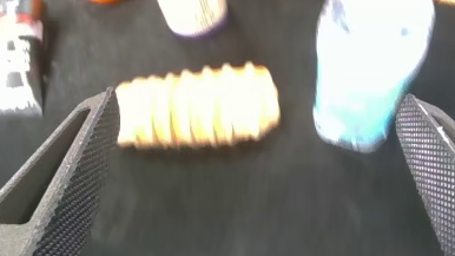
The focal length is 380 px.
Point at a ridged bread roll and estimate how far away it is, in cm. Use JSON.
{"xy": [206, 107], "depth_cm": 30.9}
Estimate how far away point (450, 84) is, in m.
0.318
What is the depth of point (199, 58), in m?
0.377
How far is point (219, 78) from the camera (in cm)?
31.9
